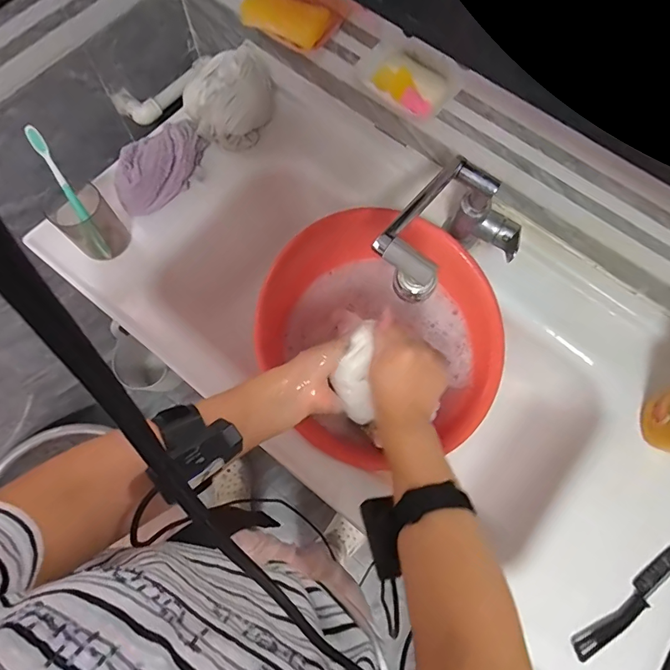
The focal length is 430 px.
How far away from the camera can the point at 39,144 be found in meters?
0.560

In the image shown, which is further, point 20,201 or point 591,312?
point 20,201

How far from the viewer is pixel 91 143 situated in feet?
2.821

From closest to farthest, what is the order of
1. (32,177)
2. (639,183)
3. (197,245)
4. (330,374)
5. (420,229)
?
(330,374), (639,183), (420,229), (197,245), (32,177)

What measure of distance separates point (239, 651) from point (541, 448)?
0.544 m

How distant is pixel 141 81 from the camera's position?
87.7 centimetres

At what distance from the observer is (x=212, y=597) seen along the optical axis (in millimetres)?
282

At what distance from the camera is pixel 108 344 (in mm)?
1298

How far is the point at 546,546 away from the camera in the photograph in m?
0.559

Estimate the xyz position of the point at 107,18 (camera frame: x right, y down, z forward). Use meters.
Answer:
(-0.402, -0.561, 0.766)

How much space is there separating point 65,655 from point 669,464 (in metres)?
0.681

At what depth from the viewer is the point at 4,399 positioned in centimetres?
112.1

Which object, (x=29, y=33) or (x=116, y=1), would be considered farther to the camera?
(x=116, y=1)

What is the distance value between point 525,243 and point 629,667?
1.828ft

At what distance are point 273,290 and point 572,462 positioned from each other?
47.8cm

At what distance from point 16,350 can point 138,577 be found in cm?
106.8

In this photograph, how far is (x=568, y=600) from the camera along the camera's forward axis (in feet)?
1.734

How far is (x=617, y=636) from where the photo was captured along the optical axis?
19.84 inches

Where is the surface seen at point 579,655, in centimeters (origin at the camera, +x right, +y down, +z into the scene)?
(28.3, 37.1, 50.0)

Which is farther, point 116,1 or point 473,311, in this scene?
point 116,1

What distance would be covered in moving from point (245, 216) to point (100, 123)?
0.390m

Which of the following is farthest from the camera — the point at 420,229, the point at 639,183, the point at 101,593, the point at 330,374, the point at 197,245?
the point at 197,245

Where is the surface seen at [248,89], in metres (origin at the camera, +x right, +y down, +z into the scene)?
(-0.138, -0.391, 0.690)
